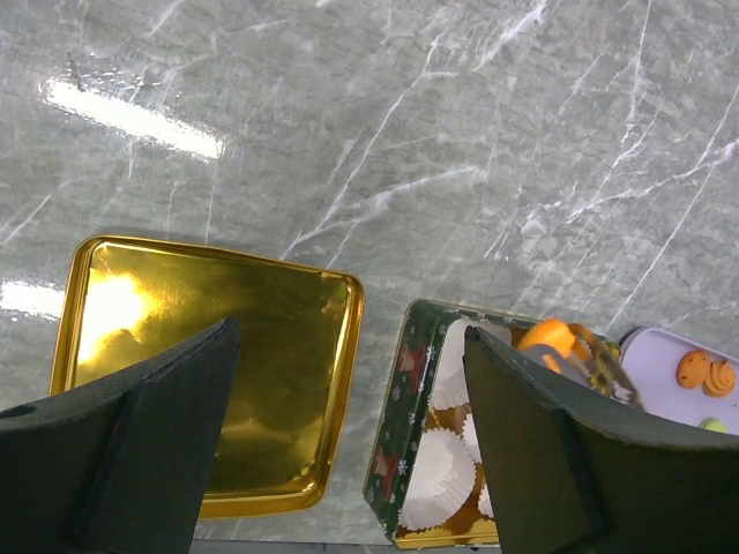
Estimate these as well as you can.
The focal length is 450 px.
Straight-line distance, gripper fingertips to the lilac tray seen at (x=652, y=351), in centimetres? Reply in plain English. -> Looks like 42.1 cm.
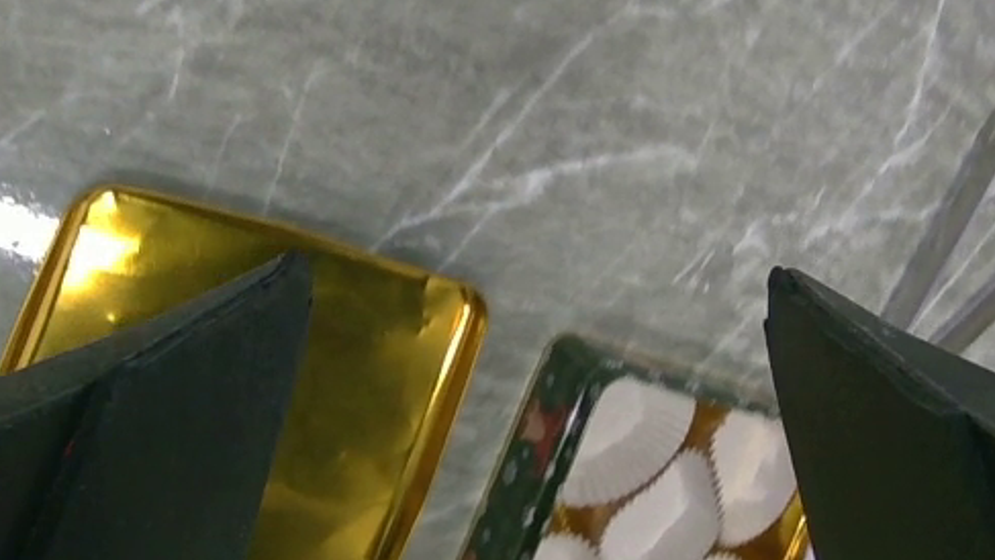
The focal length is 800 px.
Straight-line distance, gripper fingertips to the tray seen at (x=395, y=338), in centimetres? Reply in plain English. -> Looks like 22.7 cm.
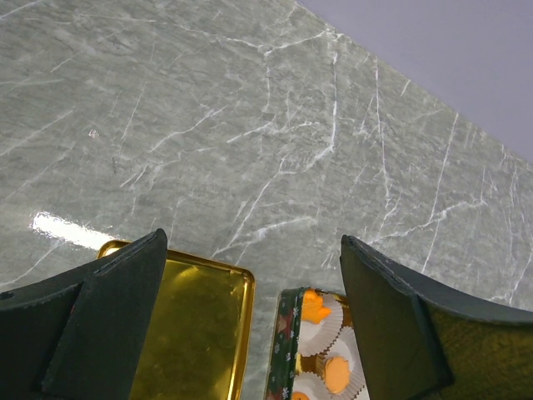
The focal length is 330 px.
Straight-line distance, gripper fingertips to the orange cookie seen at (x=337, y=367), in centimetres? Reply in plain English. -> Looks like 31.9 cm.
